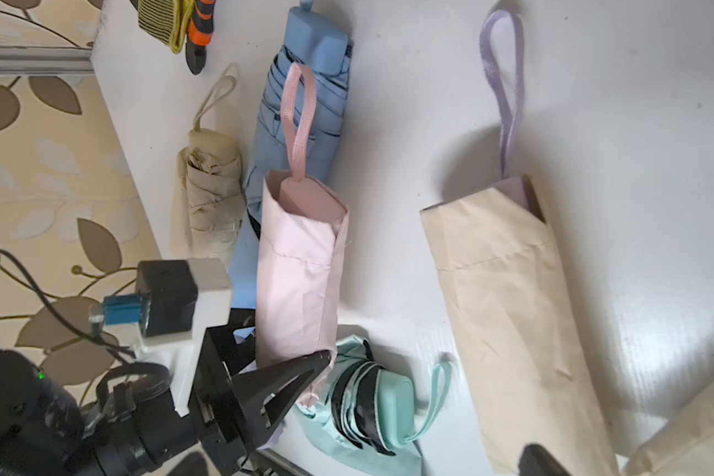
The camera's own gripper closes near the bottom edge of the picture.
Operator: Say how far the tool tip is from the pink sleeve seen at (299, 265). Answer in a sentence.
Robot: The fingertips are 0.153 m from the pink sleeve seen at (299, 265).
